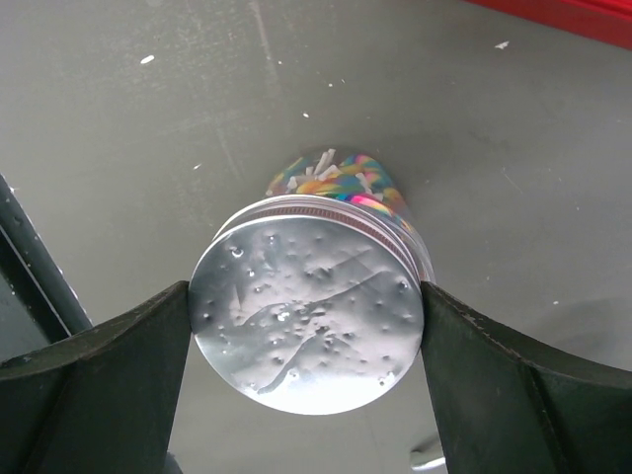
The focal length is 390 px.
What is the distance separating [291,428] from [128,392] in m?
0.26

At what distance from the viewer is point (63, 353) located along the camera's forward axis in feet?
0.26

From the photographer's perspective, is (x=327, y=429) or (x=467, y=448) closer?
(x=467, y=448)

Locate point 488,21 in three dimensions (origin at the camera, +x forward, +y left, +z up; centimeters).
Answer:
(19.2, -8.7, 11.0)

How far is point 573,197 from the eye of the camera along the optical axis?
22.8 cm

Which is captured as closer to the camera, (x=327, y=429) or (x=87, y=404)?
(x=87, y=404)

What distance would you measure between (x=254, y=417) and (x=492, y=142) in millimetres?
271

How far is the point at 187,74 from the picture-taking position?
0.21 meters

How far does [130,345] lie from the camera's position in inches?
3.74

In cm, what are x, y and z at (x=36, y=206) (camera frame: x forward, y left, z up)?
(24.8, 18.1, 2.2)

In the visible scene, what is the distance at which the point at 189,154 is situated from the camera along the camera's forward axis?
229mm

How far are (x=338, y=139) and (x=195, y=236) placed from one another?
0.11m

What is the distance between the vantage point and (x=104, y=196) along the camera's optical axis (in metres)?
0.24

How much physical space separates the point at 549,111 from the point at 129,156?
241 millimetres

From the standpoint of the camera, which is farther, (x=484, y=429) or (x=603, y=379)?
(x=484, y=429)

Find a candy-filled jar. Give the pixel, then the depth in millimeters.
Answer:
(341,189), 155 millimeters

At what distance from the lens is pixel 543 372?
0.233 ft

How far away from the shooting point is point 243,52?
0.670ft
